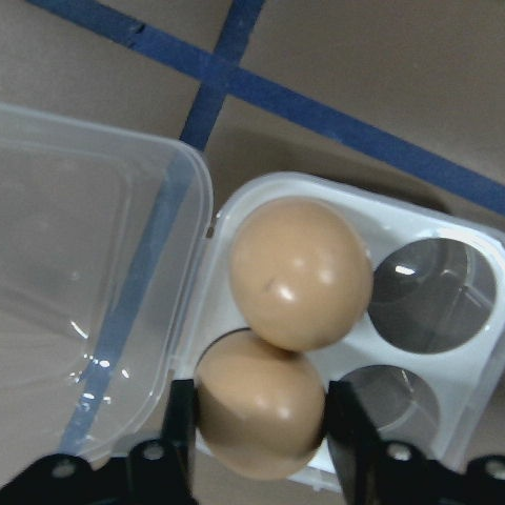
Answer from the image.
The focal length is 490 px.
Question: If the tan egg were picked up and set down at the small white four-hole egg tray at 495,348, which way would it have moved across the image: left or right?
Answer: right

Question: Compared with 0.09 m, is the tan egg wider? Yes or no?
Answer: no

